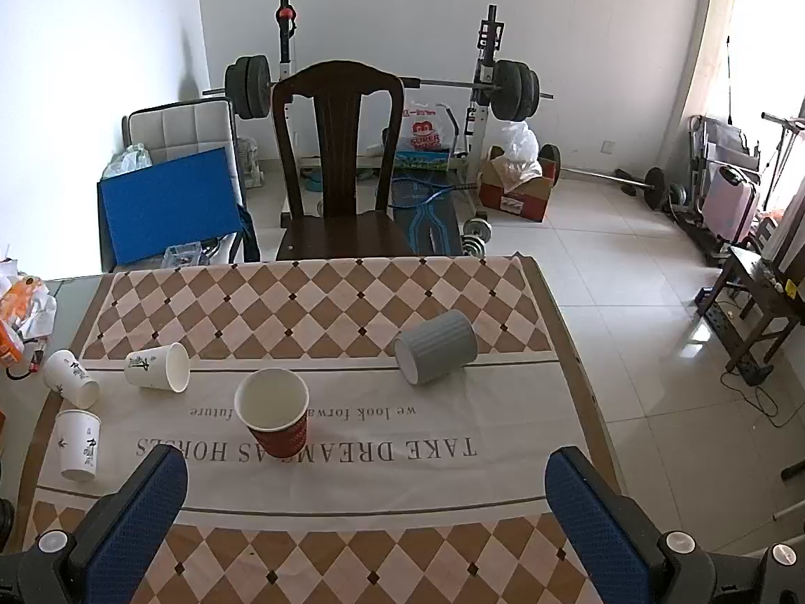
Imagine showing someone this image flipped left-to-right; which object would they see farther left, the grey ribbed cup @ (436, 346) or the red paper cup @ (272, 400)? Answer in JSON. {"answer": "the grey ribbed cup"}
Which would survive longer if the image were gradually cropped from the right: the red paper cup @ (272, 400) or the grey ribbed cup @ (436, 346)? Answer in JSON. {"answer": "the red paper cup"}
